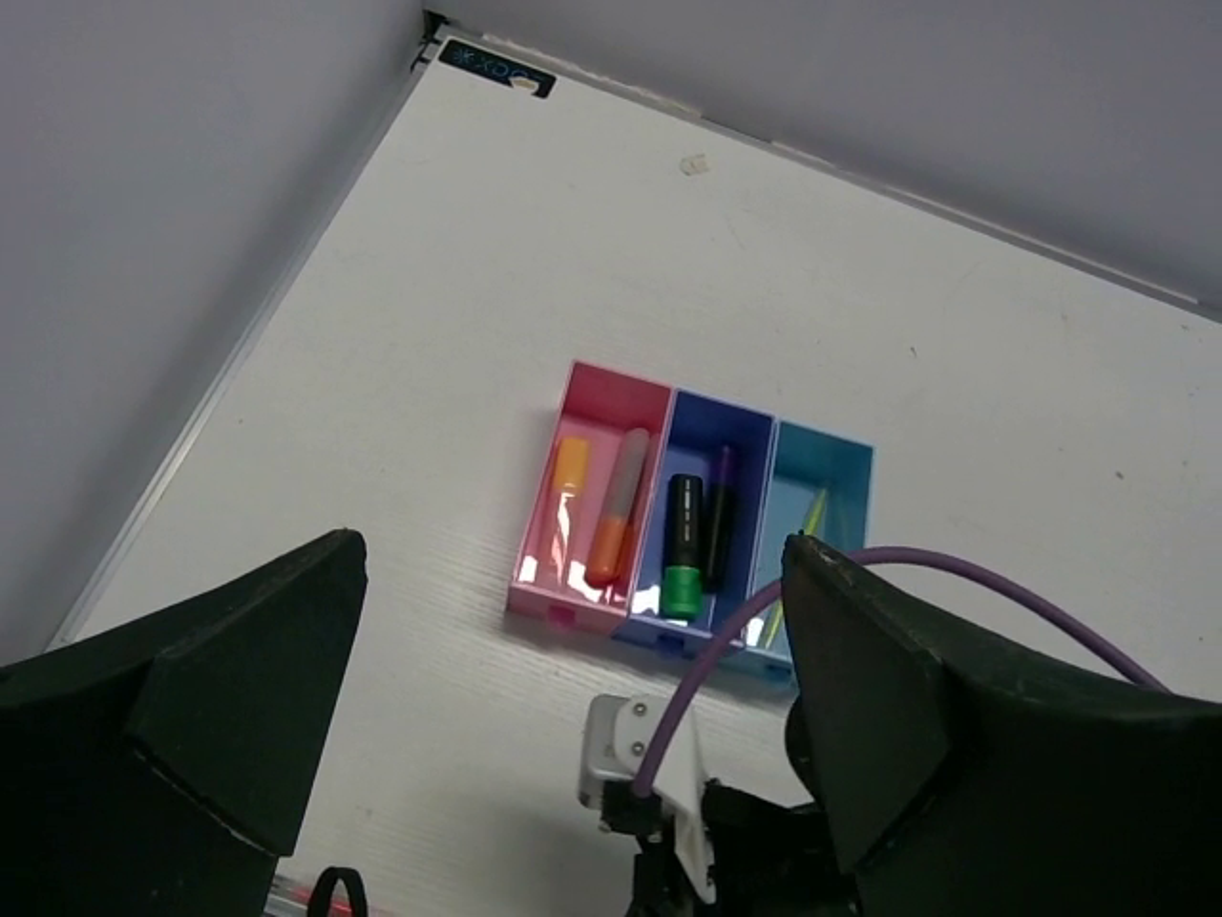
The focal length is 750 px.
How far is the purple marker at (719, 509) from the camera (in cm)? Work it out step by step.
Real span ≈ 11.1 cm
Edge pixels: (708, 591), (729, 447)
Span in pixels = √((729 - 708)² + (591 - 447)²) = 146 px
Distance from the camera = focal length · real span / span in pixels = 750 · 11.1 / 146 = 57.0 cm
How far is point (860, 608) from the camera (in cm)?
10.4
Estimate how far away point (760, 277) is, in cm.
66.6
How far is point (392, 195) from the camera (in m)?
0.640
